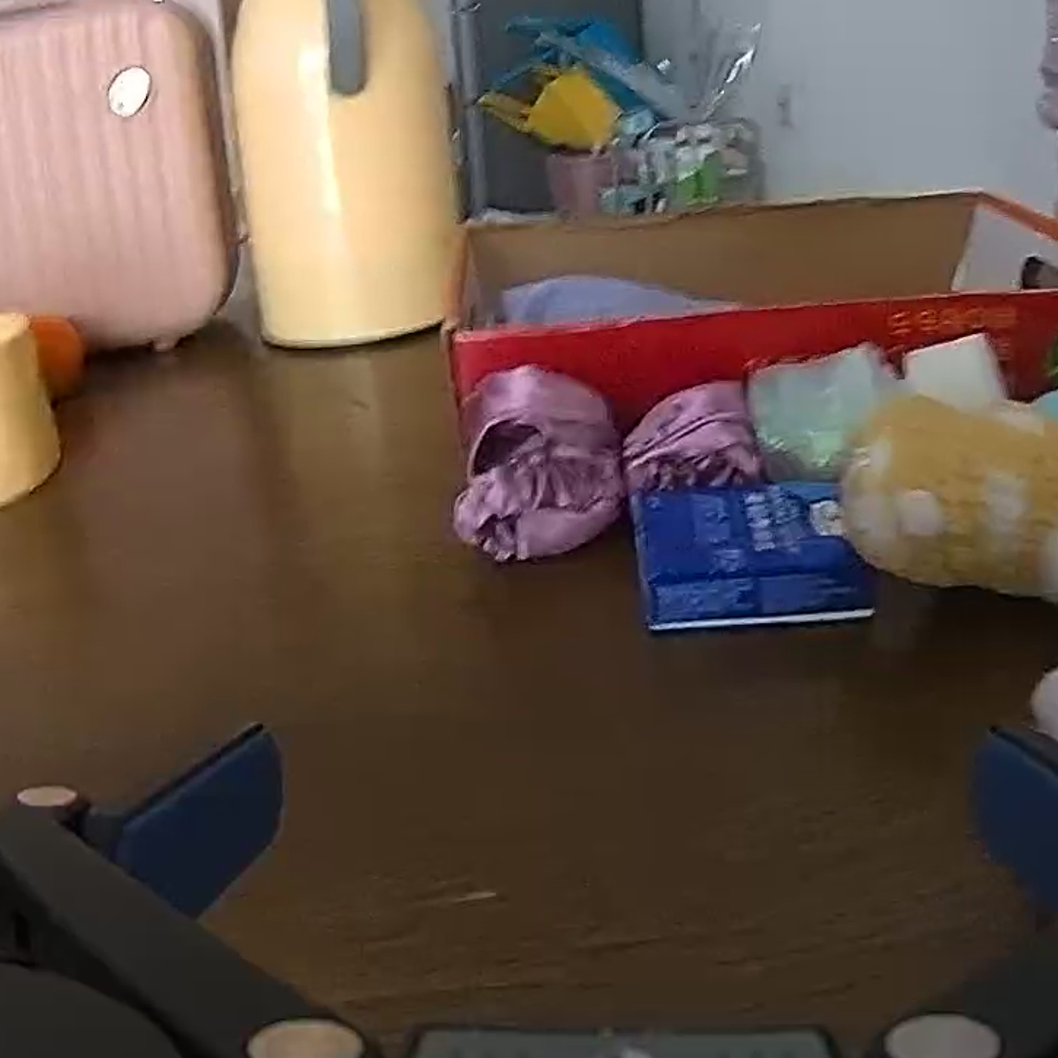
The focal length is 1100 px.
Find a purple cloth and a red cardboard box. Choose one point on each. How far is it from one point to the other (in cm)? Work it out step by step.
Purple cloth: at (543, 451), depth ≈ 39.5 cm
Red cardboard box: at (835, 273), depth ≈ 67.0 cm
Gap in the image plane ≈ 19.6 cm
Depth gap = 67.0 − 39.5 = 27.5 cm
Distance = √(gap in the image plane² + depth gap²) = √(19.6² + 27.5²) = 33.8 cm
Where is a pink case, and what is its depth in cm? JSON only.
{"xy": [24, 155], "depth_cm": 60.2}
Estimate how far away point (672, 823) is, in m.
0.270
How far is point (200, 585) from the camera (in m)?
0.397
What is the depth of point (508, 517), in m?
0.392
